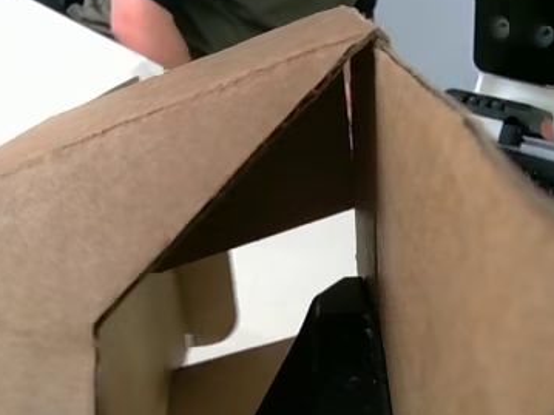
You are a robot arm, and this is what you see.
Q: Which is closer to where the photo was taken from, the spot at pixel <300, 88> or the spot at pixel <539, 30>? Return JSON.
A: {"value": "spot at pixel <300, 88>"}
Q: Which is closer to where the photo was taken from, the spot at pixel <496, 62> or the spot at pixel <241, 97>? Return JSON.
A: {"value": "spot at pixel <241, 97>"}
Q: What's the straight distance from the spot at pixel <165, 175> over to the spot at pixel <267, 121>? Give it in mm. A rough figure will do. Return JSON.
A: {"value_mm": 11}
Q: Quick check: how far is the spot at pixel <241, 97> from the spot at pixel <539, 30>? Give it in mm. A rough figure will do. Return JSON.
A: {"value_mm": 193}
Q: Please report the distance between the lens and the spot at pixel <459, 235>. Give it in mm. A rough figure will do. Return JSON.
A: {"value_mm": 65}
